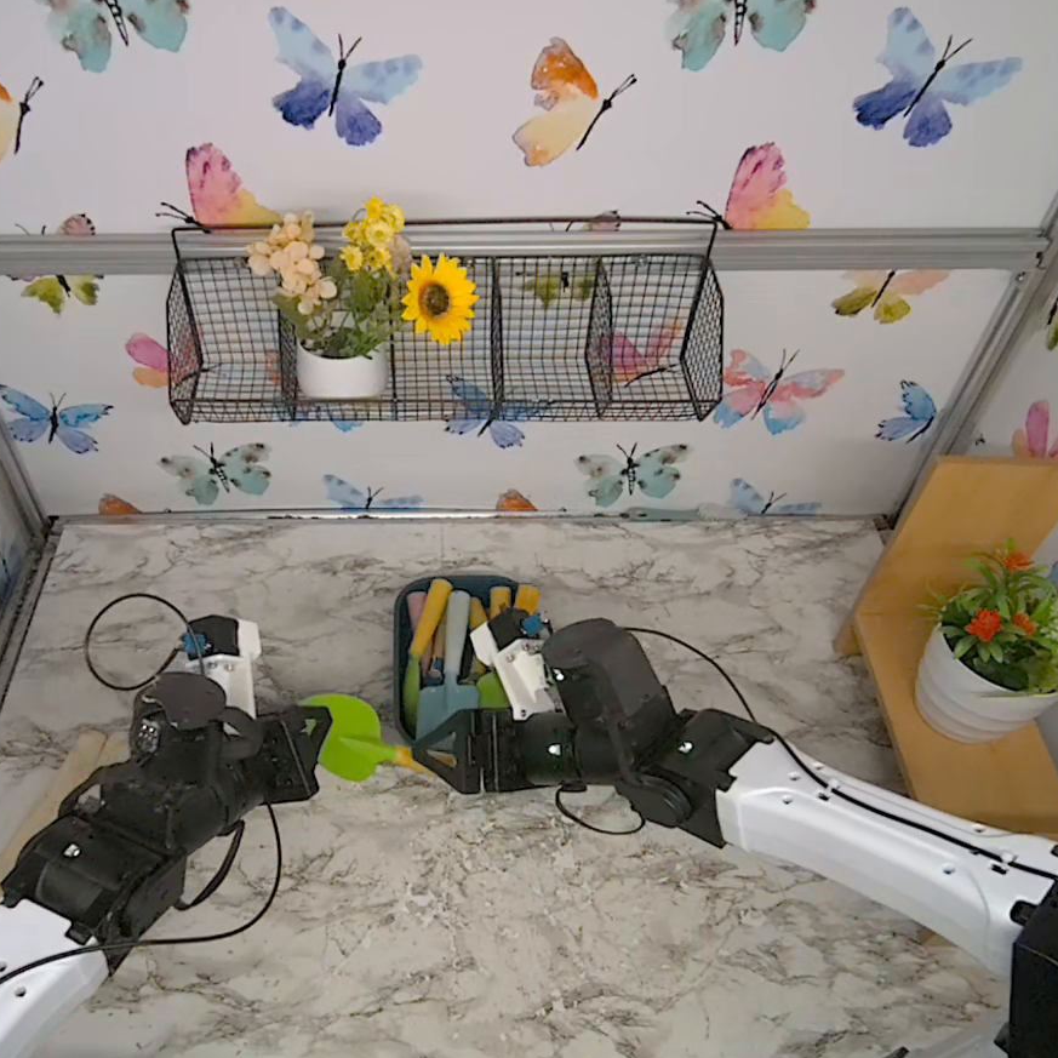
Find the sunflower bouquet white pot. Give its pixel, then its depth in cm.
(346, 291), 88.0 cm
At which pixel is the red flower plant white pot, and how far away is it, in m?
(998, 653), 0.832 m
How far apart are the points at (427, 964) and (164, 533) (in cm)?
67.0
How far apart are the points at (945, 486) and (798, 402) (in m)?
0.285
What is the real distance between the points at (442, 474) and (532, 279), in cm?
32.0
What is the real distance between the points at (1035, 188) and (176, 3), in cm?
85.4
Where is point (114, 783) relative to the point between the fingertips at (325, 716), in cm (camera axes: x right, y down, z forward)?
-10.8, 1.8, -20.0
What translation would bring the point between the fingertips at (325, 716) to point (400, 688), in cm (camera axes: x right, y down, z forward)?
5.6, -0.3, 23.0
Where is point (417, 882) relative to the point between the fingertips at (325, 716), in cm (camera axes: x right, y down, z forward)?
7.6, 18.5, 15.3
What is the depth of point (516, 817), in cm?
96.4
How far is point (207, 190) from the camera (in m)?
0.928
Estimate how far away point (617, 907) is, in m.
0.903
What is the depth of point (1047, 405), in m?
0.998
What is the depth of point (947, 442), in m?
1.144
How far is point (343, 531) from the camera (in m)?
1.231
